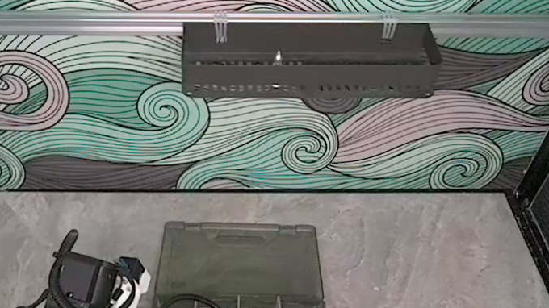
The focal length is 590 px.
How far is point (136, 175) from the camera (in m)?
1.234
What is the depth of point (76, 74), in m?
1.065
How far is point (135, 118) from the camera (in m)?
1.141
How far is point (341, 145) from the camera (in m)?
1.199
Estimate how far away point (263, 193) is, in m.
1.243
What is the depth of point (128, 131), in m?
1.176
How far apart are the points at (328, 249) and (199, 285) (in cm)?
26.4
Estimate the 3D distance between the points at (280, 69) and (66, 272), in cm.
47.3
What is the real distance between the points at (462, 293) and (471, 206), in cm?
23.5
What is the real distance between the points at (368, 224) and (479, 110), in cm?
30.3
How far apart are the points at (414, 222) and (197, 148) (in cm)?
46.7
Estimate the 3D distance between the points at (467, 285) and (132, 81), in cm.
72.5
